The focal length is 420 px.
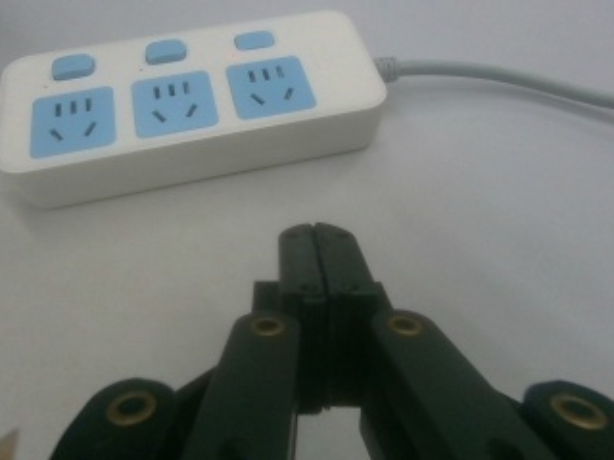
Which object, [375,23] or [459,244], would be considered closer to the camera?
[459,244]

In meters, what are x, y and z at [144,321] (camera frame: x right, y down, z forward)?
(-0.064, 0.036, 0.159)

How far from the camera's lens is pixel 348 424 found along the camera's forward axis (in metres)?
0.147

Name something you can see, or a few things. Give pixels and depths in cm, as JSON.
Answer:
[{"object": "switch buttons", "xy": [164, 50], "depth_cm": 18.6}]

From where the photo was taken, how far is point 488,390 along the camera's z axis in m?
0.060

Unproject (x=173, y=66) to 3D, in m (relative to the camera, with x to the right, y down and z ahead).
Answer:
(-0.061, -0.075, 0.186)

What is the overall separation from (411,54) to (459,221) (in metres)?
0.111

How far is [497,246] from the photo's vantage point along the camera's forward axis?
0.186 meters

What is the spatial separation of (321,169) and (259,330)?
136 millimetres

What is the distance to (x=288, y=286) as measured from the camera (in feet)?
0.279

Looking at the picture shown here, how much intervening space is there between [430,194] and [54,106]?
170 millimetres

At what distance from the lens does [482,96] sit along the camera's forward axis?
22.9cm

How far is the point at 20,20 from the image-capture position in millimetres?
237

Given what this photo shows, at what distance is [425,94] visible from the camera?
227mm

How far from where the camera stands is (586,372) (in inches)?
6.38

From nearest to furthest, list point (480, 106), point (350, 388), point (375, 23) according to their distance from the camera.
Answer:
point (350, 388) < point (480, 106) < point (375, 23)

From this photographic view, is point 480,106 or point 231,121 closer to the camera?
point 231,121

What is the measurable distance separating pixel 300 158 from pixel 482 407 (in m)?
0.154
